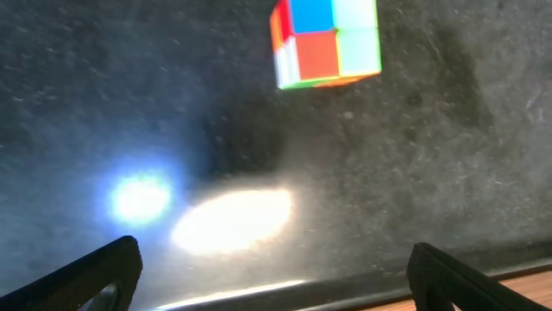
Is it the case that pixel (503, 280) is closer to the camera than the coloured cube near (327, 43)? No.
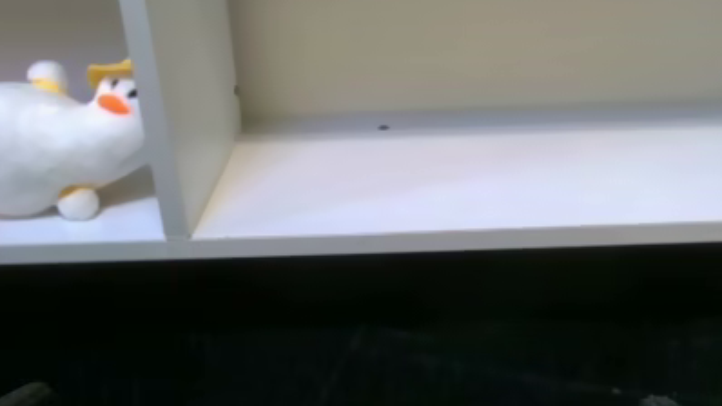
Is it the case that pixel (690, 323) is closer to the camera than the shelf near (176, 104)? No.
